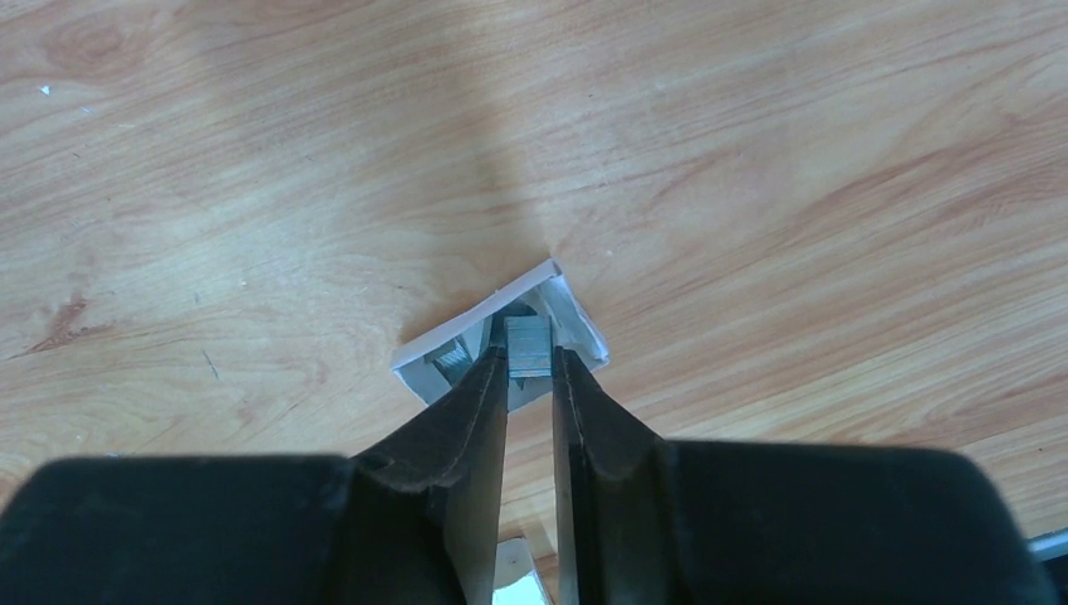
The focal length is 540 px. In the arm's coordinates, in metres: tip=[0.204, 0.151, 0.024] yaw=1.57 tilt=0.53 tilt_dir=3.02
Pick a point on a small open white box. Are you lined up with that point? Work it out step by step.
Small open white box: pixel (433, 359)
Going straight down, the gripper lands at: (506, 363)
Offset right in the picture ≈ -0.021 m
Offset up in the picture ≈ -0.003 m
Picture right, in the arm's axes = (cos(yaw), sin(yaw)) = (cos(1.57), sin(1.57)) = (0.001, 1.000)
Picture up, in the arm's axes = (-sin(yaw), cos(yaw)) = (-1.000, 0.001)
Move = offset right × picture right + offset up × picture up = -0.021 × (0.001, 1.000) + (-0.003) × (-1.000, 0.001) = (0.003, -0.021) m
New position = tip + move = (0.204, 0.151) + (0.003, -0.021) = (0.207, 0.130) m
Length of the move = √(0.003² + (-0.021)²) = 0.021 m
Lined up (within 0.02 m)? 0.021 ≥ 0.02, so no
